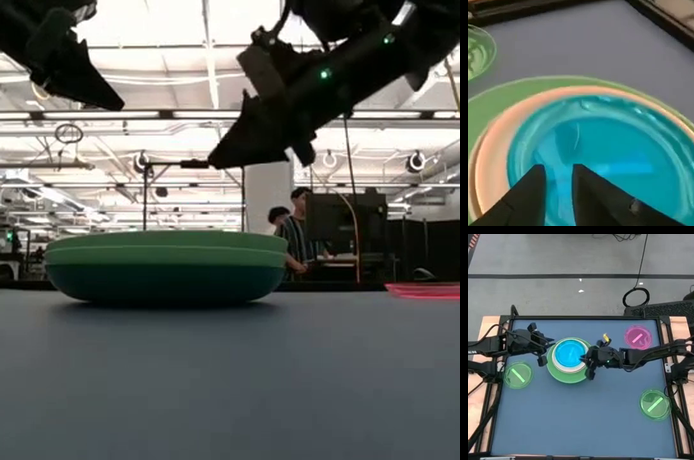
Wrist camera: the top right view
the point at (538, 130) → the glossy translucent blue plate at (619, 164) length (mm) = 75
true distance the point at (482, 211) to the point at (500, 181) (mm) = 31
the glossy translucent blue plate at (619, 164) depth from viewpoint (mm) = 239
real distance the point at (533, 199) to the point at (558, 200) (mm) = 142
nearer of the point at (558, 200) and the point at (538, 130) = point at (558, 200)
